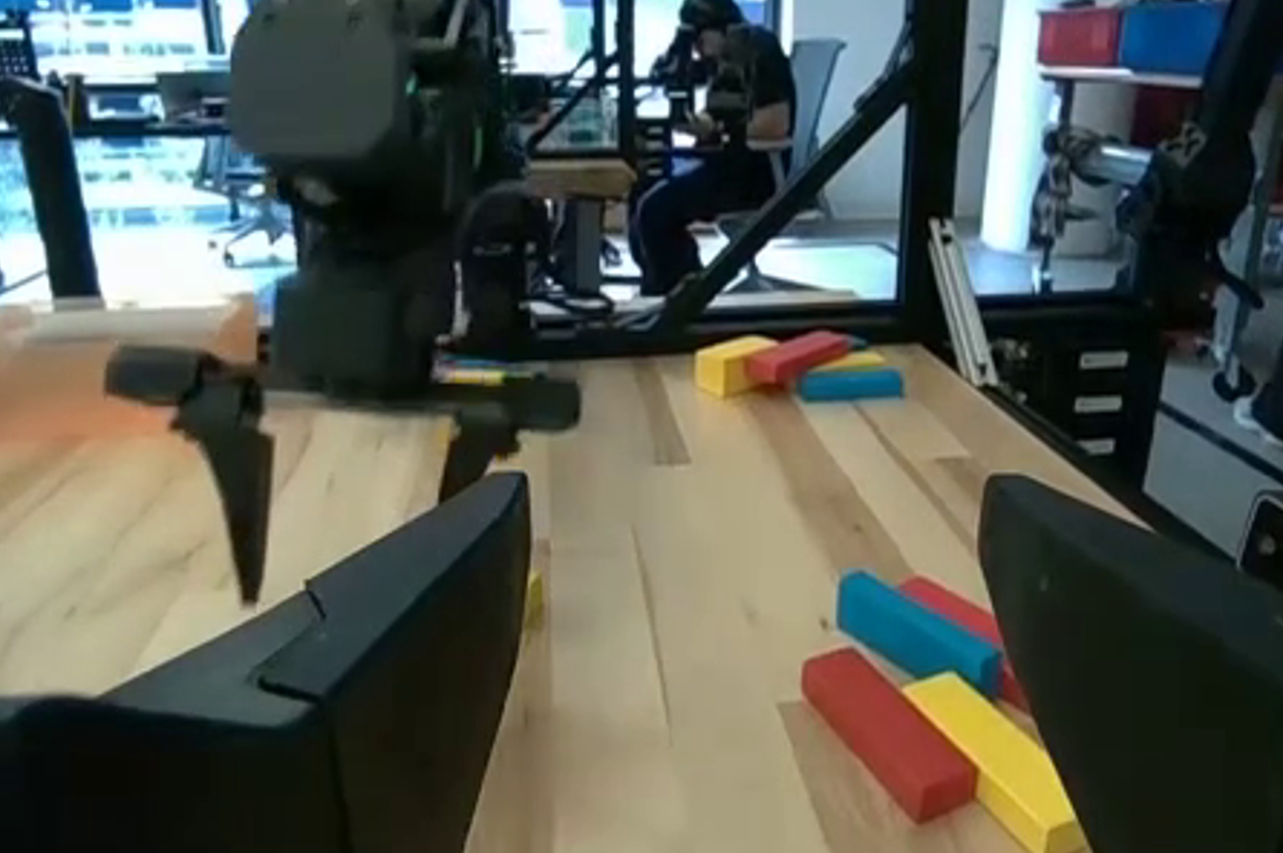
<question>Which side edge, left or right, would the blue block located at (909, 635) leave the frame through if it took the shortest horizontal path out?</question>
<answer>Right</answer>
<question>If the red block located at (883, 727) is the target, which direction of camera turn would worsen the aim, right or left?</question>
<answer>Left</answer>
